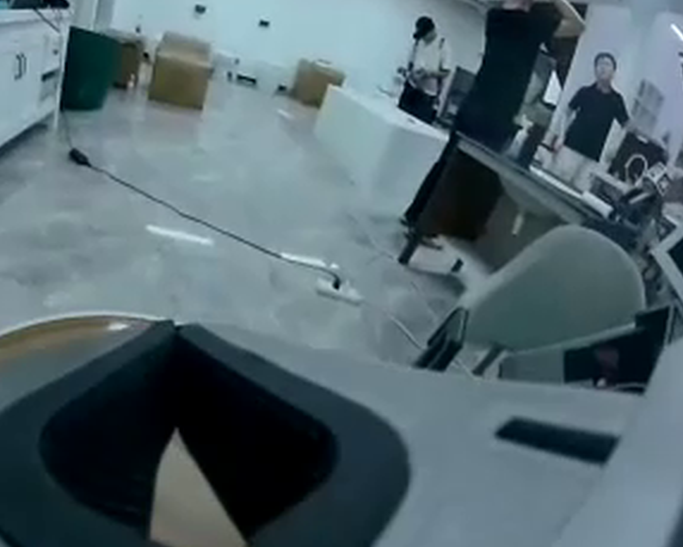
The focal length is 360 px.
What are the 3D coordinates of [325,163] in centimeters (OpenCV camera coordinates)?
(-9.8, -93.1, 313.9)

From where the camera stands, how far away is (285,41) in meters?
4.786

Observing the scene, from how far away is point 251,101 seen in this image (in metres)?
4.209

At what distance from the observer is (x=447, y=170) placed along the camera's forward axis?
1.880 metres

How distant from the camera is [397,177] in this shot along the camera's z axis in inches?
113.75

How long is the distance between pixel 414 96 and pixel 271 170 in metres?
2.016

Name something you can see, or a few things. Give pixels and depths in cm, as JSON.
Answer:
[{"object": "tub", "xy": [41, 335], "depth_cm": 43.1}]

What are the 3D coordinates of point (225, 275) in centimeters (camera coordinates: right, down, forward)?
(-44.6, 2.3, 142.8)

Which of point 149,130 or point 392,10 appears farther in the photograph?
point 392,10

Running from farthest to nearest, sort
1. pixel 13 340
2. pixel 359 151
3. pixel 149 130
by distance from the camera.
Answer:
pixel 359 151, pixel 149 130, pixel 13 340

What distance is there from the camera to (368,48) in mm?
5306

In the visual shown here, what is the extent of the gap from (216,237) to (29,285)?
2.807 ft

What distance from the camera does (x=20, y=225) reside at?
3.303ft

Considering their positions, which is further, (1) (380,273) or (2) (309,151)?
(2) (309,151)

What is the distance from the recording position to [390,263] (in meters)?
2.122

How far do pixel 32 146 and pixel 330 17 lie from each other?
500.1cm

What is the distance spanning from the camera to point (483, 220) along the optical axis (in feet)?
7.020

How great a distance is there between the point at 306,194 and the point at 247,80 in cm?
363.6
